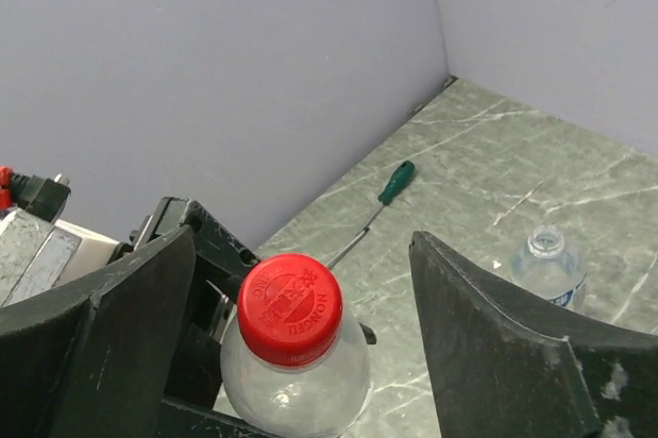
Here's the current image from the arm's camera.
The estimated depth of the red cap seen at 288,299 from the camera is 6 in.
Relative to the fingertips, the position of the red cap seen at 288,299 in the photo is lower.
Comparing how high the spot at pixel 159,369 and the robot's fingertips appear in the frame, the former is lower.
